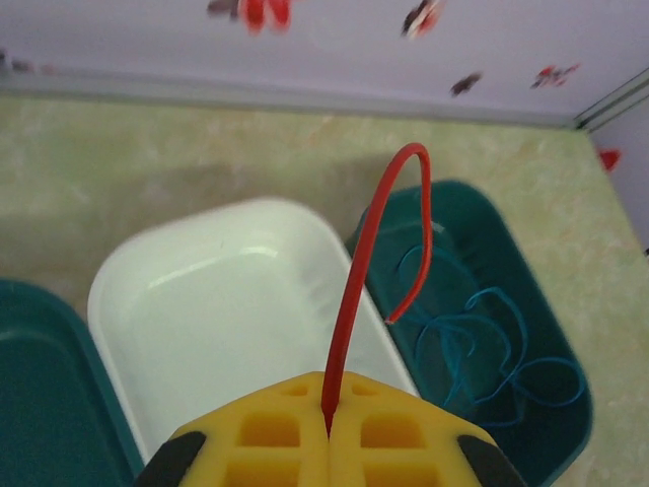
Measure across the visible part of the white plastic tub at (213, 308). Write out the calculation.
Real span: about 16.1 cm
Edges: (106, 366), (341, 244)
Span in pixels = sqrt((341 - 106)^2 + (366 - 244)^2) = 265 px
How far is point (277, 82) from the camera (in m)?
0.41
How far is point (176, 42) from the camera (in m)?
0.34
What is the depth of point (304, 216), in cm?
28.6
